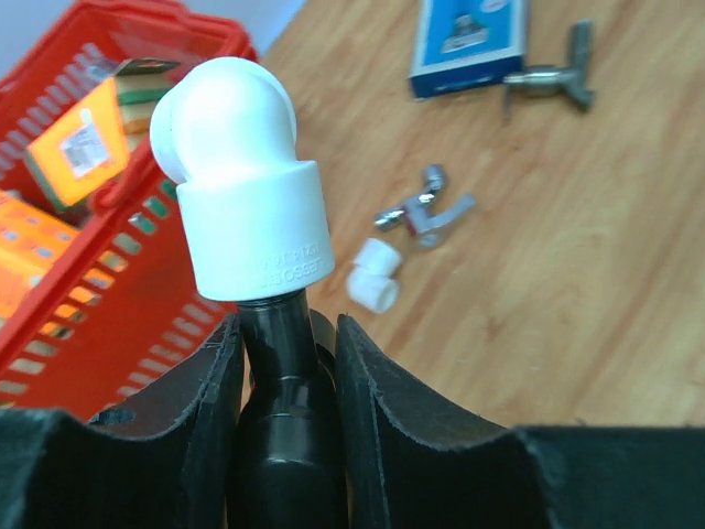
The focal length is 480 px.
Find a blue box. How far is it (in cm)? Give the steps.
Location: (469, 50)
Edges: (414, 49), (524, 49)
Size in the image = 524 - 414 = 110 px
Real size ≈ 11.7 cm
Depth = focal length * real size / size in the image = 480 * 11.7 / 110 = 51.1 cm
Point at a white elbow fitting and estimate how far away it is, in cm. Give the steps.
Location: (223, 123)
Edges: (178, 199), (298, 160)
Size in the image = sqrt((298 - 178)^2 + (199 - 160)^2) = 126 px
Real size ≈ 3.0 cm
Depth = focal length * real size / size in the image = 480 * 3.0 / 126 = 11.4 cm
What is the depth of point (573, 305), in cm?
36.5
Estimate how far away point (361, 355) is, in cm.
10.9
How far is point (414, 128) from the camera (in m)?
0.52
